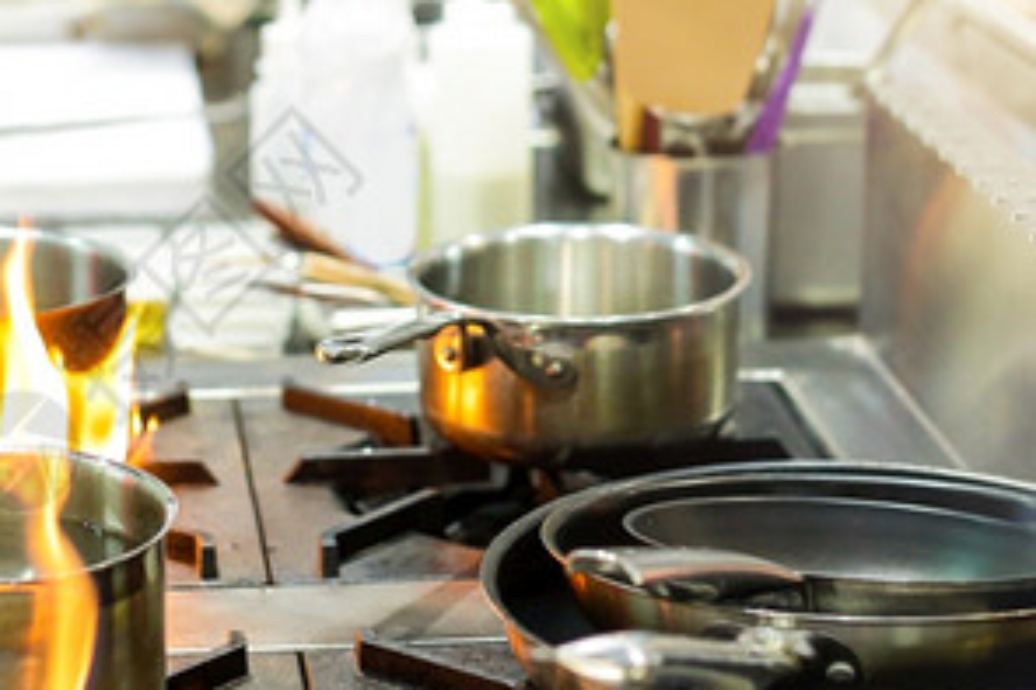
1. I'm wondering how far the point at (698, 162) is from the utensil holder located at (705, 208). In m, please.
Around 0.031 m.
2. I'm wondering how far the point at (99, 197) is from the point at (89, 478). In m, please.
Around 1.033 m.
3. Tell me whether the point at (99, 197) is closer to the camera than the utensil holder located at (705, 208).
No
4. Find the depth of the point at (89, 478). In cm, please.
Somewhere near 181.2 cm.
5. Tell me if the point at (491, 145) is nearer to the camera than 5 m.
Yes
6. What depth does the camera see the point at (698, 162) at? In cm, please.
Roughly 241.7 cm.
